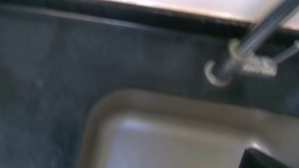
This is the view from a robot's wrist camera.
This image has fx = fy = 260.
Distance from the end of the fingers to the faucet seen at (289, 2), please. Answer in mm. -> 280 mm
